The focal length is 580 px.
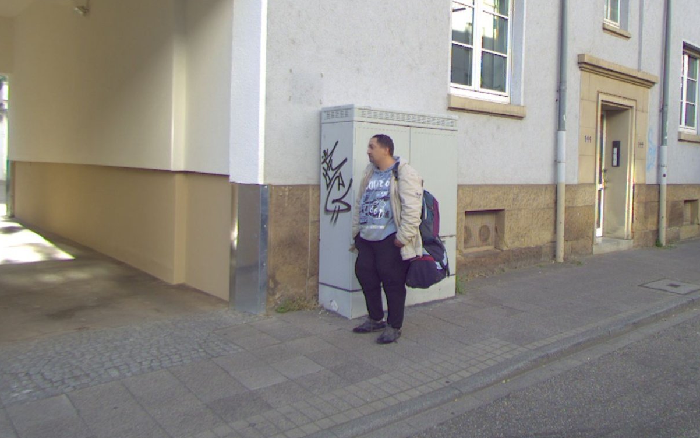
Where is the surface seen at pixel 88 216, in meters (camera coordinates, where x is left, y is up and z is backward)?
(3.89, 0.06, -9.10)

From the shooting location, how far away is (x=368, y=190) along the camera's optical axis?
471cm

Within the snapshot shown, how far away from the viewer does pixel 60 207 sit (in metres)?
10.3

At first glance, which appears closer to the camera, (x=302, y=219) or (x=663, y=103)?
(x=302, y=219)

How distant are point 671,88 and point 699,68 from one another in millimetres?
2120

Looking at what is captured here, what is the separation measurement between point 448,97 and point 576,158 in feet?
9.66

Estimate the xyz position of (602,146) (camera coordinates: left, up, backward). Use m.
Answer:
(-4.50, 1.24, -9.88)

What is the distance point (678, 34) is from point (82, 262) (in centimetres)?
1069

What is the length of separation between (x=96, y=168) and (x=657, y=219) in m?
9.46

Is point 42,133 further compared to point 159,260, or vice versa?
point 42,133

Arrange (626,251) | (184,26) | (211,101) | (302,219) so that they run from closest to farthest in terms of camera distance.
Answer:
(302,219)
(211,101)
(184,26)
(626,251)

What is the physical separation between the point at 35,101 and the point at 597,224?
1059 centimetres

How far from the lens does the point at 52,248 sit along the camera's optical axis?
28.4ft

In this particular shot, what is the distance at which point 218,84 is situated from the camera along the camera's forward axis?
5.75 metres

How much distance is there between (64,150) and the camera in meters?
9.81

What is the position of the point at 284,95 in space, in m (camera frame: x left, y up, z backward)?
(0.58, 1.07, -5.24)

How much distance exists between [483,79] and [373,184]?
11.6ft

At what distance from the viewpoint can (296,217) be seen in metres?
5.40

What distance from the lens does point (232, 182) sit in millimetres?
5590

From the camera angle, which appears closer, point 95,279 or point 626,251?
point 95,279

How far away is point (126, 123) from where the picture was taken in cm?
746

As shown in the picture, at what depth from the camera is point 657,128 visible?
10.1 m

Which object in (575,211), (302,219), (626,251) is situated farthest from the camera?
(626,251)
